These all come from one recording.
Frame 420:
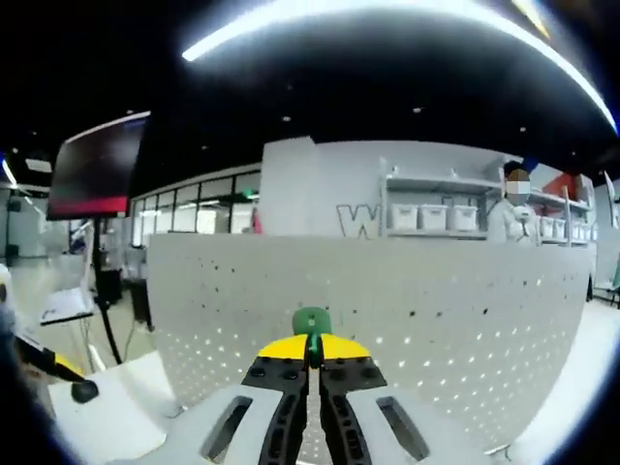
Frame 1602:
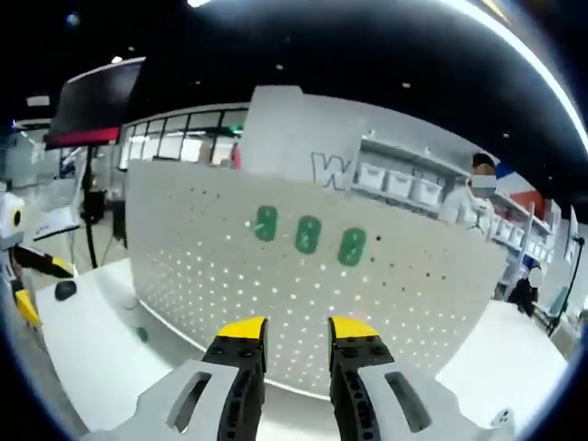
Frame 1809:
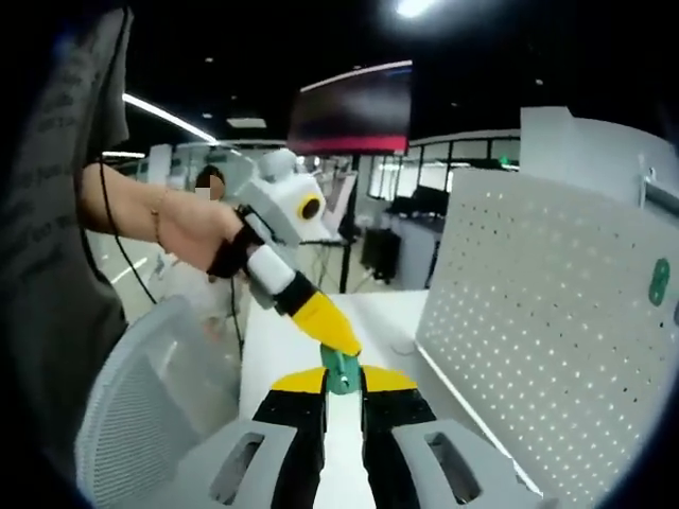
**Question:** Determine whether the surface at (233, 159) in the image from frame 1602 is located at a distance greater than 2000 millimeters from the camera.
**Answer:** yes

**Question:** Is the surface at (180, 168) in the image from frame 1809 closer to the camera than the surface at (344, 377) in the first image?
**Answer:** no

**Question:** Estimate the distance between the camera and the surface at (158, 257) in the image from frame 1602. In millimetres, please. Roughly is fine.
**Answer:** 306 millimeters

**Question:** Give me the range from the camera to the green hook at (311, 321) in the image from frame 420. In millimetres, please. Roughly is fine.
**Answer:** 124 millimeters

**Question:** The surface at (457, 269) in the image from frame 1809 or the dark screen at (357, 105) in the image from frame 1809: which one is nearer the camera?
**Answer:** the surface at (457, 269) in the image from frame 1809

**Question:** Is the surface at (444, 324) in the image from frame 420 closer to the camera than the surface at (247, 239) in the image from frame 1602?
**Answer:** yes

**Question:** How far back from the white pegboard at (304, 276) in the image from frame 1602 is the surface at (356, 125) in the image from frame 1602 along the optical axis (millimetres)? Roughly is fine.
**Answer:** 2199 millimeters

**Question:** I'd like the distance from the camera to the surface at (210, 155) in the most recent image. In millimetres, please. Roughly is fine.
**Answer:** 4434 millimeters

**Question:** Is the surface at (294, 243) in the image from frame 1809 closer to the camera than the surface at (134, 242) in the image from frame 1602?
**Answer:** yes

